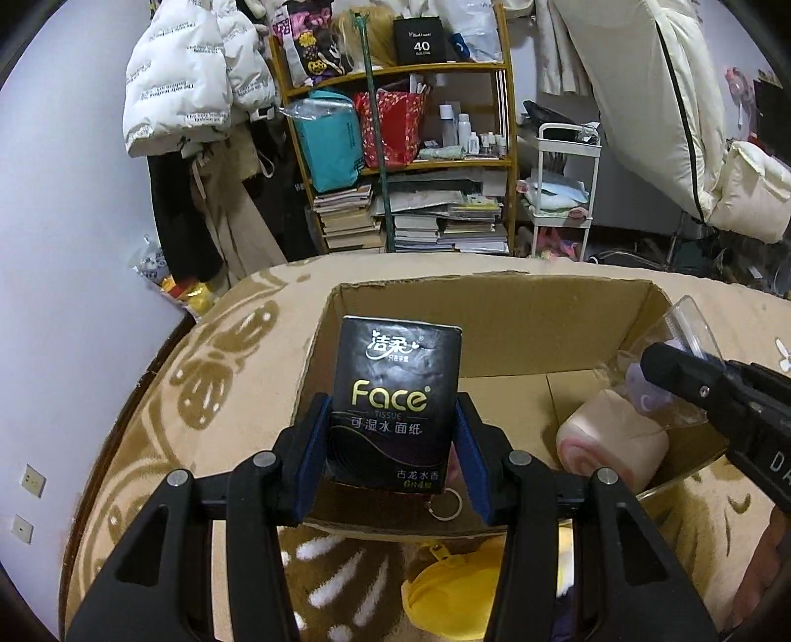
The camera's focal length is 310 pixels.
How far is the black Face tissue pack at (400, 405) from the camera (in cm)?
11.1
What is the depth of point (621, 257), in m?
0.970
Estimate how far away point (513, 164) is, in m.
0.812
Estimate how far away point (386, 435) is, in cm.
10.2
